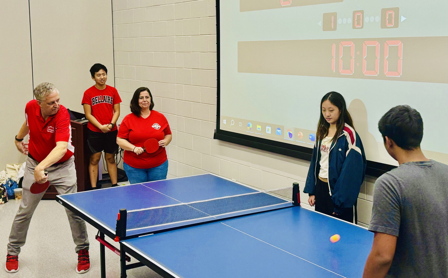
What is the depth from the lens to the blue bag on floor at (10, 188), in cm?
563.7
